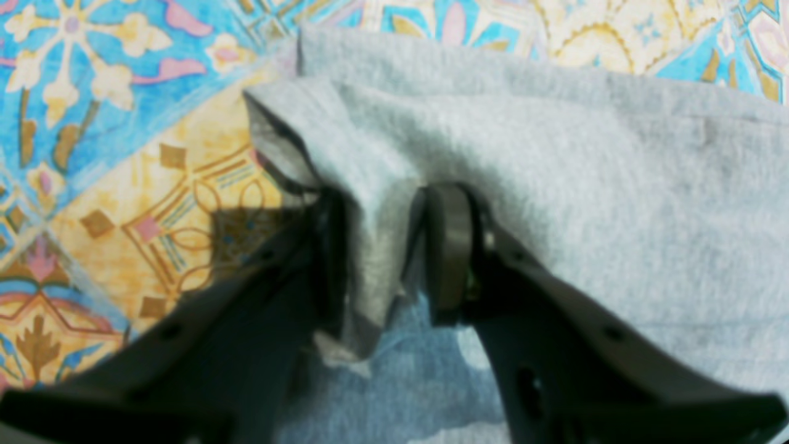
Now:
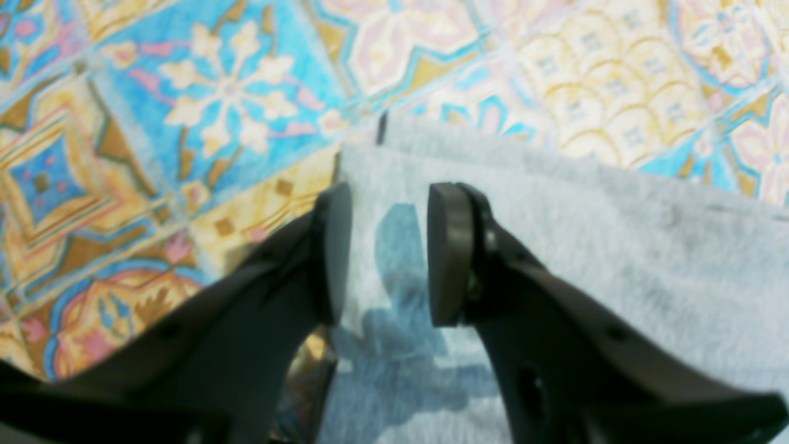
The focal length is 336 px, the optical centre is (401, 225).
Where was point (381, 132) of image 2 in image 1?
[300, 60]
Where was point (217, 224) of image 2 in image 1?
[84, 221]
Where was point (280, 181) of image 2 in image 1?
[163, 148]
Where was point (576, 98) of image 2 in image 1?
out of view
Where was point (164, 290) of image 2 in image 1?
[39, 318]
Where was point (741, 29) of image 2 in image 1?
out of view
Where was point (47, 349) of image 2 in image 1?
out of view
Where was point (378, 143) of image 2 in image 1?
[299, 76]
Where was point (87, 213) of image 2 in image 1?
out of view
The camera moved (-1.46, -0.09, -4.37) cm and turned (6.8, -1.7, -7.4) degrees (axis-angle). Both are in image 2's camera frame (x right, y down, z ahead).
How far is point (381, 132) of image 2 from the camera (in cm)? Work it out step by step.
Match in image 1: (300, 60)
Lens distortion: small
Without the rotation = (300, 60) rotated by (-6.8, 1.7, 7.4) degrees = (334, 98)
Disparity in x = 334 - 381 = -47 px
Pixels from centre = 334 - 401 = -67 px
Depth = (focal length * move right - pixels from centre * move ahead) / disparity = (336 * (-1.46) - (-67) * (-4.37)) / (-47) = (-490.56 - 292.79) / (-47) = -783.35 / (-47) = 16.7 cm
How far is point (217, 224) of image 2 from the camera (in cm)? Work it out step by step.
Match in image 1: (84, 221)
Lens distortion: small
Without the rotation = (84, 221) rotated by (-6.8, 1.7, 7.4) degrees = (103, 221)
Disparity in x = 103 - 217 = -114 px
Pixels from centre = 103 - 401 = -298 px
Depth = (focal length * move right - pixels from centre * move ahead) / disparity = (336 * (-1.46) - (-298) * (-4.37)) / (-114) = (-490.56 - 1302.26) / (-114) = -1792.82 / (-114) = 15.7 cm
